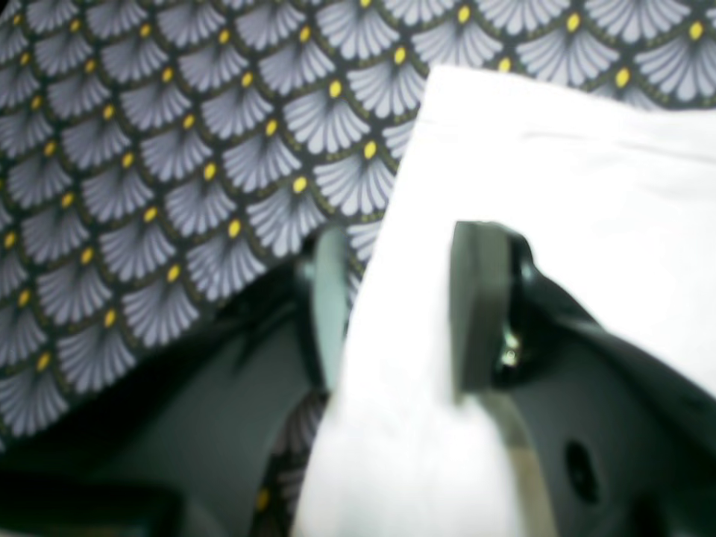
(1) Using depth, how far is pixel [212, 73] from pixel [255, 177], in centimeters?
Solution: Straight line: 5.1cm.
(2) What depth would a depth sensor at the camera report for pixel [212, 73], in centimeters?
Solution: Roughly 17.1cm.
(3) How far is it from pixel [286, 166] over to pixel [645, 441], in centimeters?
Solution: My estimate is 13.5cm.
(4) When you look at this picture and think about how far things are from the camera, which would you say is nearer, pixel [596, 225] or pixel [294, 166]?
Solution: Pixel [596, 225] is nearer.
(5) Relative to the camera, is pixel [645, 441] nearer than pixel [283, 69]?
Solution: yep
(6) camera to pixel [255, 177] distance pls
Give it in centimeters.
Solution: Roughly 15.6cm from the viewpoint.
